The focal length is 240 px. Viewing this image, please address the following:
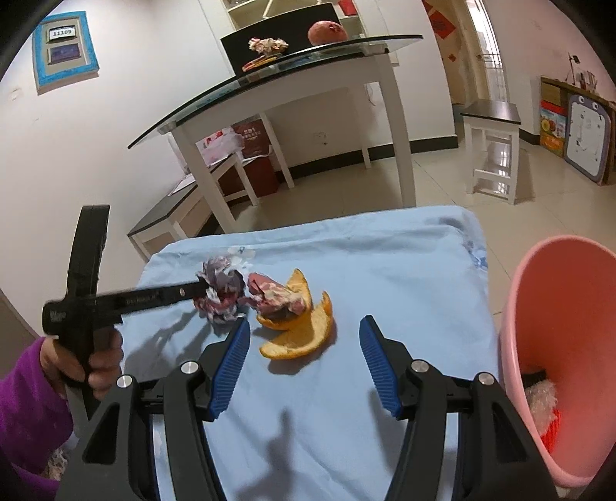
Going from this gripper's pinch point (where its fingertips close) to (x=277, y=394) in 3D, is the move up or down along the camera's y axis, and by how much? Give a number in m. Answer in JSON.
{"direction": "down", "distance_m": 0.065}

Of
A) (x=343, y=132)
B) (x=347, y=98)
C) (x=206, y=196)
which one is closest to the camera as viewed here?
(x=206, y=196)

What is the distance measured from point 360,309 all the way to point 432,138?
6.353 ft

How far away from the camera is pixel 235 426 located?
146 millimetres

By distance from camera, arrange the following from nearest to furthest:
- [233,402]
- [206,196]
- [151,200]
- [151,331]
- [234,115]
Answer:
[233,402], [151,331], [234,115], [206,196], [151,200]

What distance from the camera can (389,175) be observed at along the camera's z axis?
1448 mm

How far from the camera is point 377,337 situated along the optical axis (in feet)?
0.32

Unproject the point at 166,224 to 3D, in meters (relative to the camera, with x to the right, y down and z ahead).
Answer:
(-0.580, -0.153, 0.849)

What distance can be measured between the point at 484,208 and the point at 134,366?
137.5cm

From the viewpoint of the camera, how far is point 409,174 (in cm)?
62.4

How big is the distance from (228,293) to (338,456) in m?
0.18

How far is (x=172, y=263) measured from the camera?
375 mm

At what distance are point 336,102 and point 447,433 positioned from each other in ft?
6.06

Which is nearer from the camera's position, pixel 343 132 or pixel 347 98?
pixel 347 98

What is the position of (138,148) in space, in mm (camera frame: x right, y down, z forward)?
(-958, -644, 988)

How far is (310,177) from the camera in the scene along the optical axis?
178.5cm

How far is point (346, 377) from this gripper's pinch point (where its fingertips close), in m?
0.06

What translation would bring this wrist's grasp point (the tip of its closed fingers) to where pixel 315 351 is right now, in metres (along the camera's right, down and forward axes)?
(0.006, 0.035, 0.052)

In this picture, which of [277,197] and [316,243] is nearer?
[316,243]

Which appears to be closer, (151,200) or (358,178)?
(151,200)

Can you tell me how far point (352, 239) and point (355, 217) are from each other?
0.04 metres

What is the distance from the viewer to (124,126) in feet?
2.81

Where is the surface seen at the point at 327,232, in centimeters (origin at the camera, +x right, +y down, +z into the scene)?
(2.5, -3.4, 28.1)

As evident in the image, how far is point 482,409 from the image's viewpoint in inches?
1.90

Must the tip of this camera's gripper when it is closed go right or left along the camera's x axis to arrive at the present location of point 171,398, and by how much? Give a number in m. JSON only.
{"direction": "left", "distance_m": 0.044}

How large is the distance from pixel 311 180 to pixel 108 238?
143.2cm

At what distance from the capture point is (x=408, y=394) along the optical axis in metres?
0.07
